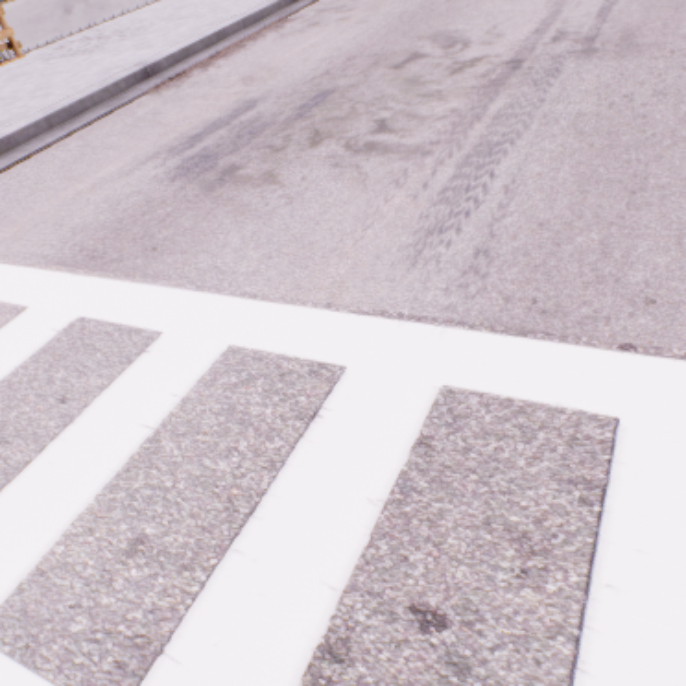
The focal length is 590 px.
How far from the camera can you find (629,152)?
182 inches

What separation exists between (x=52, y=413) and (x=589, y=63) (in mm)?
6343

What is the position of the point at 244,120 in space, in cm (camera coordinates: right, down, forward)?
(-121, -275, 720)

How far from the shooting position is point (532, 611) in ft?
7.02

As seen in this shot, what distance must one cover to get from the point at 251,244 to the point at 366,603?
122 inches

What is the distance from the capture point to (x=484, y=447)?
2.73 meters

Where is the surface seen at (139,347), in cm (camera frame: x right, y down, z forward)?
(-133, 2, 390)

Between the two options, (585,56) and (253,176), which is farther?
(585,56)

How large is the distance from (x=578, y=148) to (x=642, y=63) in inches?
84.9

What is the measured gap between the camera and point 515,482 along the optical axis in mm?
2552

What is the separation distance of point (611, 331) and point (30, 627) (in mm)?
3058

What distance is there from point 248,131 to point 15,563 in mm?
5372

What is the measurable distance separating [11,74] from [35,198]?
681 cm

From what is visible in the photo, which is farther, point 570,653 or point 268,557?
point 268,557

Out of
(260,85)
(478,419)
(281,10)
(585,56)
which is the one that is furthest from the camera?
(281,10)

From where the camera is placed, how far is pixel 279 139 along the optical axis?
6442 mm

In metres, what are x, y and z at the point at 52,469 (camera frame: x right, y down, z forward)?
(-1.54, 0.66, 3.20)

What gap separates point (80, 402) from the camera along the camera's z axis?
3583 millimetres

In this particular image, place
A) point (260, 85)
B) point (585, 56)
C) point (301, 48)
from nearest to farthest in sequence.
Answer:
point (585, 56) → point (260, 85) → point (301, 48)

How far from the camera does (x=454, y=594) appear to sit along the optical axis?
2.24 metres

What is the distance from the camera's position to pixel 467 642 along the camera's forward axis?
2.11 m

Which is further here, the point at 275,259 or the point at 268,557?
the point at 275,259

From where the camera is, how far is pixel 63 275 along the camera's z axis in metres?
4.92
